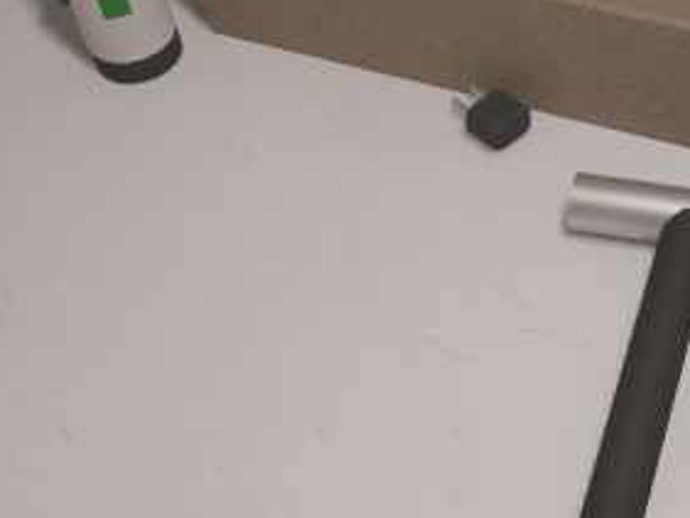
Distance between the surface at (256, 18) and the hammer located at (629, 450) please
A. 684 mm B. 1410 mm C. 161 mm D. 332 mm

D.

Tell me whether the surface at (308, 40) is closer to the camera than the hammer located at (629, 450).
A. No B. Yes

A.

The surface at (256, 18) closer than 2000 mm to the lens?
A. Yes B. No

A.

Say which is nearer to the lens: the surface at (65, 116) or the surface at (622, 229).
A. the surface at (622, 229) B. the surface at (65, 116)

A.

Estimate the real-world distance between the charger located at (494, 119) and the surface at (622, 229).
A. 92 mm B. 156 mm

A.

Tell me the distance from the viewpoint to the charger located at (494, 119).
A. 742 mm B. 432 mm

A.

